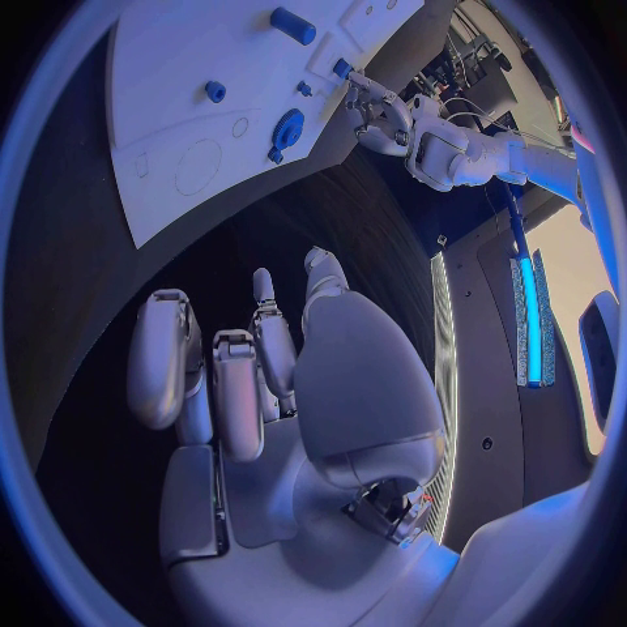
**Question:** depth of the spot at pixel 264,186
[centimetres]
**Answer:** 34.8 cm

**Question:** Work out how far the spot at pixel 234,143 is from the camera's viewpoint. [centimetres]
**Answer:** 16.9 cm

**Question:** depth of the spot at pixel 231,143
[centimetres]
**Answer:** 16.5 cm

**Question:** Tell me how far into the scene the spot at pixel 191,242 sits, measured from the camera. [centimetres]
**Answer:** 25.4 cm

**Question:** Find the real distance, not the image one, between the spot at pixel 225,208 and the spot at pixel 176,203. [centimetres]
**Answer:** 13.2 cm

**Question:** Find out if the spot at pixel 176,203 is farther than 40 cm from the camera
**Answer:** no

